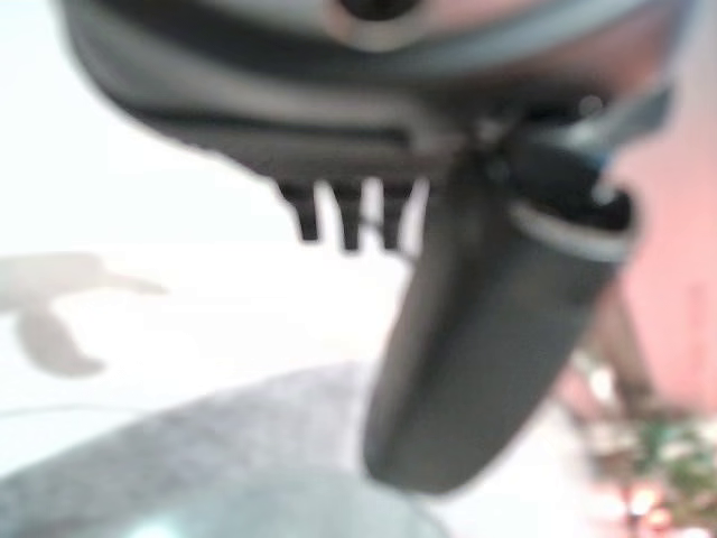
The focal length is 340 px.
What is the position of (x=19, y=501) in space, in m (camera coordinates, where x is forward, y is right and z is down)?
(0.310, -0.335, 0.207)

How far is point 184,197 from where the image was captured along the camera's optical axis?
505 mm

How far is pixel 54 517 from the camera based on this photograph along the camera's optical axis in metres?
0.327

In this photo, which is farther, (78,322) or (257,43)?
(78,322)

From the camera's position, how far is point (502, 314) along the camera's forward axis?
54 mm

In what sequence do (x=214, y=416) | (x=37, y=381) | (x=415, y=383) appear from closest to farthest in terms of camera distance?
(x=415, y=383) → (x=37, y=381) → (x=214, y=416)

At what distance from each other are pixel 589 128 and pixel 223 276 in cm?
53.4

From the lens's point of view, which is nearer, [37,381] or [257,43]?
[257,43]

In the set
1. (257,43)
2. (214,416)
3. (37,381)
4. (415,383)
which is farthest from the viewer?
(214,416)

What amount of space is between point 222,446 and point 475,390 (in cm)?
49.1

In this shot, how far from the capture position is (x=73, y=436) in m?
0.340

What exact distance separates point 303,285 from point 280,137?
23.51 inches

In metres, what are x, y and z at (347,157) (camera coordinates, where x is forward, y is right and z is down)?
(0.060, -0.005, -0.022)

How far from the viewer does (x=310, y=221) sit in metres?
0.165

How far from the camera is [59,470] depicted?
0.336m

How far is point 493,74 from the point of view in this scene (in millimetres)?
45

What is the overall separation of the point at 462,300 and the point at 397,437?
41 millimetres

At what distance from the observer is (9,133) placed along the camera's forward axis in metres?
0.363

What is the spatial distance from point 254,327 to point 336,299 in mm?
202

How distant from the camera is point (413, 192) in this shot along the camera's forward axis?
0.136 metres

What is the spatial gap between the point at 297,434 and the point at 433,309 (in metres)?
0.548

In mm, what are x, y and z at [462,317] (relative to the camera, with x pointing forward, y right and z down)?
(57, 15, 6)
